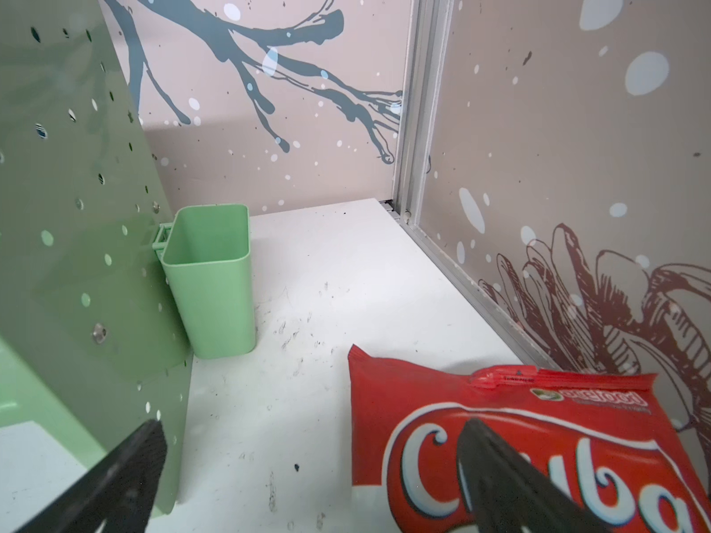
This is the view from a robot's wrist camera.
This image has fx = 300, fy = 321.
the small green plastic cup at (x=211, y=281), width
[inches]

2.2 in

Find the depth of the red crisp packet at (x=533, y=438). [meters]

0.147 m

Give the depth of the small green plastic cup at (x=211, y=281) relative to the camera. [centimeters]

21.3 cm

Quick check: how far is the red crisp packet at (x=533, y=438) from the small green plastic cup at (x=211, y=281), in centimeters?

20.4 cm

